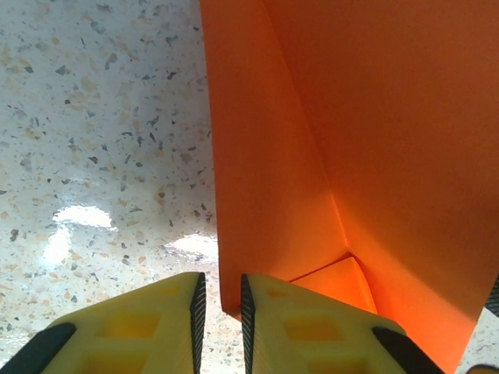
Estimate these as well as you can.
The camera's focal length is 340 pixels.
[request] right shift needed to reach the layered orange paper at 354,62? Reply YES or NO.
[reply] YES.
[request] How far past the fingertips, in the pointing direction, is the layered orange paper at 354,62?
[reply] 1.7 centimetres.
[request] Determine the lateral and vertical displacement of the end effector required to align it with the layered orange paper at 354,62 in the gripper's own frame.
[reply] Right by 3.1 centimetres, up by 5.7 centimetres.
